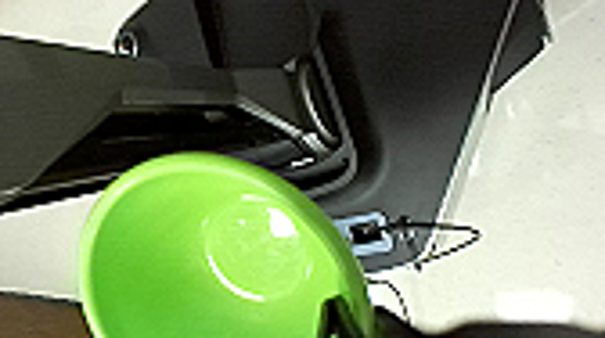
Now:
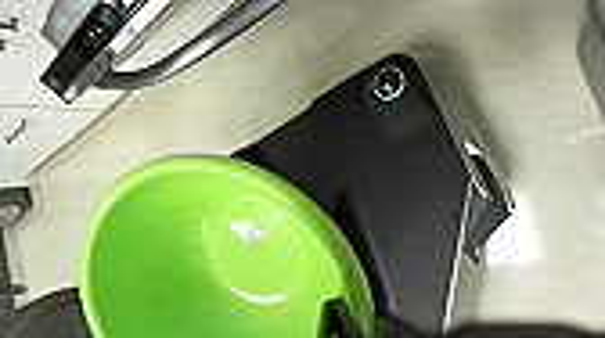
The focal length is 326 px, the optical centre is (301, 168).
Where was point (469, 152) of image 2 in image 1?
out of view
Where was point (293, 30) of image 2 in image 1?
out of view
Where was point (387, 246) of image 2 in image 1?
[387, 82]
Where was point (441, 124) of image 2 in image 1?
out of view
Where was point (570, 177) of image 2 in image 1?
[591, 30]
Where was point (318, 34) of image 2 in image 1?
out of view
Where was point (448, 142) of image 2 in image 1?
out of view
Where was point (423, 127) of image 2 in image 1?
out of view
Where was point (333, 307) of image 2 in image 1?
on the gripper
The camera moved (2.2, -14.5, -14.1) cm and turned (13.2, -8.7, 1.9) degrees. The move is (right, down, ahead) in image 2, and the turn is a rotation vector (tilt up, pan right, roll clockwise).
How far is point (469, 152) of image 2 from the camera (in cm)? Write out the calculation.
Same point in image 1: out of view, so can't triangulate
Depth ≈ 49.7 cm
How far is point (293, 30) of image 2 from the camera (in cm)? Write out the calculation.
Same point in image 1: out of view, so can't triangulate
Depth ≈ 98.1 cm
